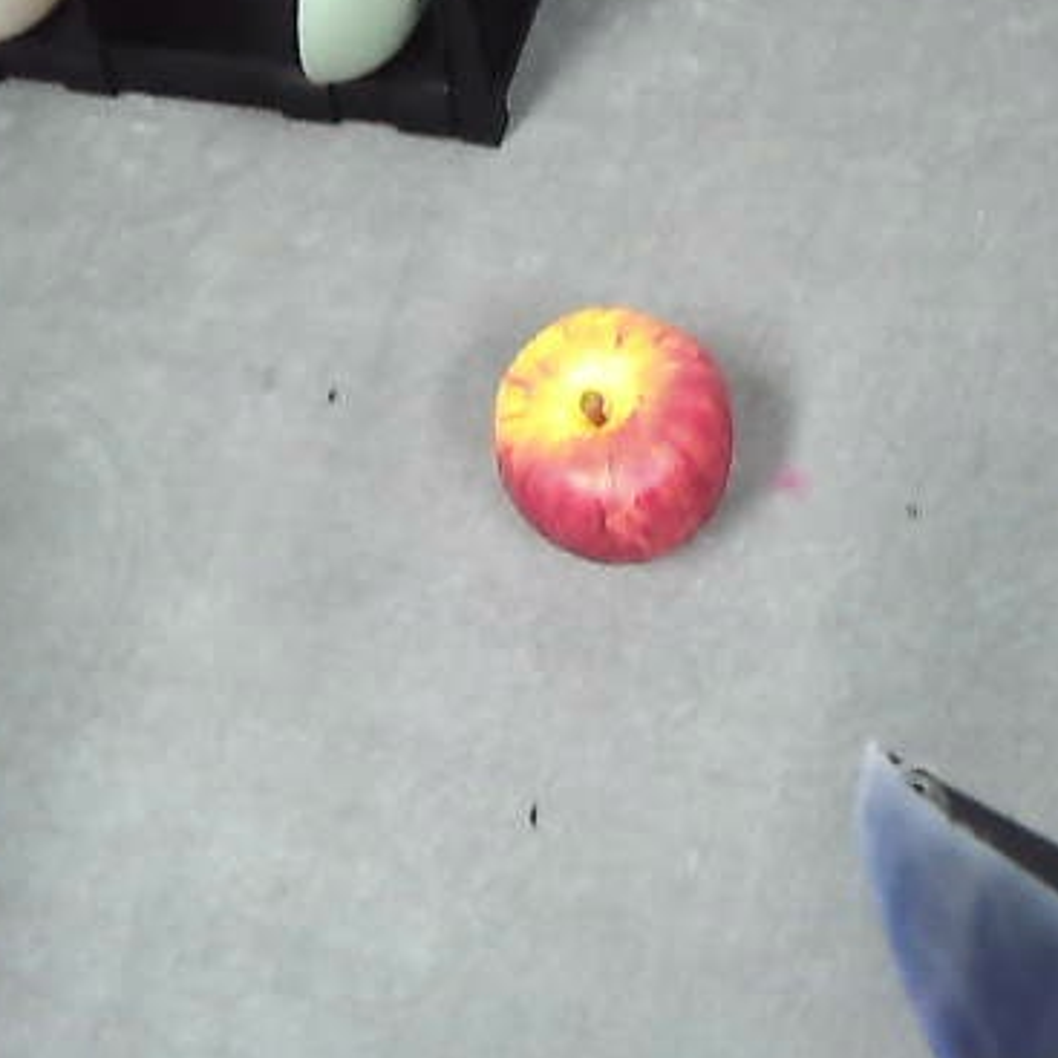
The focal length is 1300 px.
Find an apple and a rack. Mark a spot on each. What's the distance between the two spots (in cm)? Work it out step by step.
Apple: at (615, 430), depth ≈ 36.2 cm
Rack: at (180, 7), depth ≈ 53.9 cm
Difference in the image plane ≈ 24.5 cm
Depth difference = 53.9 − 36.2 = 17.7 cm
Distance = √(difference in the image plane² + depth difference²) = √(24.5² + 17.7²) = 30.2 cm
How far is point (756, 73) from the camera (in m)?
0.480
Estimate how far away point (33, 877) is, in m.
0.401
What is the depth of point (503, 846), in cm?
38.0
